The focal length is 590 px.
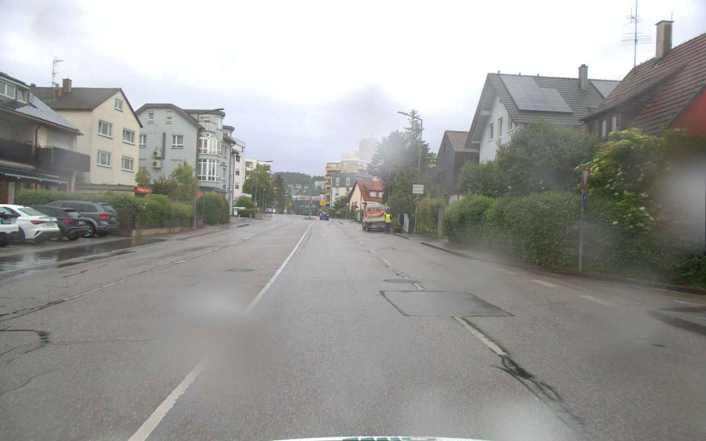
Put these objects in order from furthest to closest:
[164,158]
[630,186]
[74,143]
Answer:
[164,158], [74,143], [630,186]

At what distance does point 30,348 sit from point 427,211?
3534 centimetres

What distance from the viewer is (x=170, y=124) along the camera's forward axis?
69.2 meters

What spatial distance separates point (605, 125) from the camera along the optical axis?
2735 cm

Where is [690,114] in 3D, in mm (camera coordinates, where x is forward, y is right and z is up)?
(21914, 12243, 3611)

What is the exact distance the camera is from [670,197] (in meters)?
17.9

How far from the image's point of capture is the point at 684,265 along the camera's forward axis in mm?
17863

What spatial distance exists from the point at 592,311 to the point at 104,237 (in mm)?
24791

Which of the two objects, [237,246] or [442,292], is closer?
[442,292]

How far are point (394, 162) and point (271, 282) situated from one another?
2266 inches

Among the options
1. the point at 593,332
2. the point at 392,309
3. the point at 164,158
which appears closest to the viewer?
the point at 593,332

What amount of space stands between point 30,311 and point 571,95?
3696cm

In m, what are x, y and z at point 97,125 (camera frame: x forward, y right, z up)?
(54.04, -23.81, 7.89)

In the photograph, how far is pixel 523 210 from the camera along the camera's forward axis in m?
20.9

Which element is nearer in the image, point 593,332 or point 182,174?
point 593,332

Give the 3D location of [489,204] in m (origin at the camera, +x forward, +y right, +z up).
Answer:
(26.69, 5.87, 0.55)

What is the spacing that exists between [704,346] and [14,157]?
40657mm

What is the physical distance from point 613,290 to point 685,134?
11.1 metres

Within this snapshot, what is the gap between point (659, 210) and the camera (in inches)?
734

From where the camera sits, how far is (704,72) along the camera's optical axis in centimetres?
2275

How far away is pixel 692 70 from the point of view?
2413 centimetres

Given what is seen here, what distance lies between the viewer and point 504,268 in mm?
17590

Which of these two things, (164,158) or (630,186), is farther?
(164,158)
